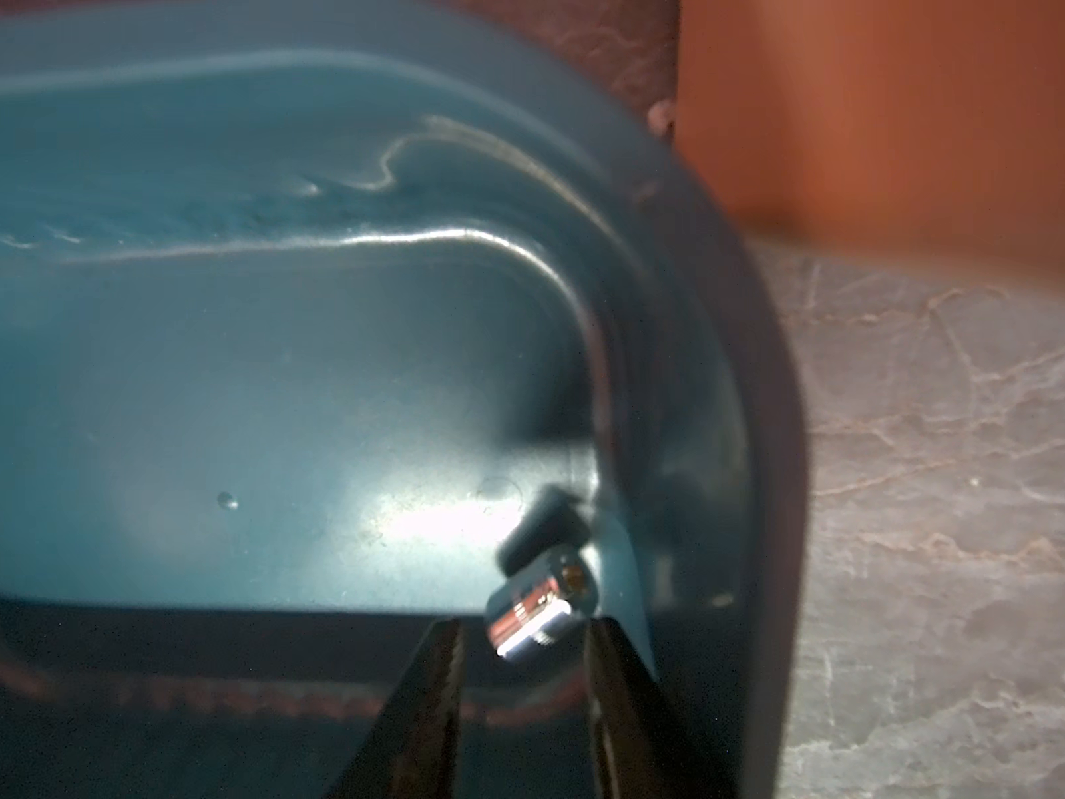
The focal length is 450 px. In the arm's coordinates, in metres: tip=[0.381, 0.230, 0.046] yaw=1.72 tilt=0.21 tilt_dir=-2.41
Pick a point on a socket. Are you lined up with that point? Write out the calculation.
Socket: pixel (536, 608)
Where the gripper would land: (529, 575)
Error right in the image ≈ 0.002 m
Error up in the image ≈ -0.006 m
Image right, in the arm's axes = (cos(yaw), sin(yaw)) = (cos(1.72), sin(1.72)) = (-0.149, 0.989)
Image up, in the arm's axes = (-sin(yaw), cos(yaw)) = (-0.989, -0.149)
Move = error right × image right + error up × image up = 0.002 × (-0.149, 0.989) + (-0.006) × (-0.989, -0.149) = (0.006, 0.003) m
Goal = tip + move = (0.381, 0.230) + (0.006, 0.003) = (0.387, 0.233) m
Length of the move = √(0.006² + 0.003²) = 0.007 m
Lined up (within 0.02 m)? 0.007 < 0.02, so yes
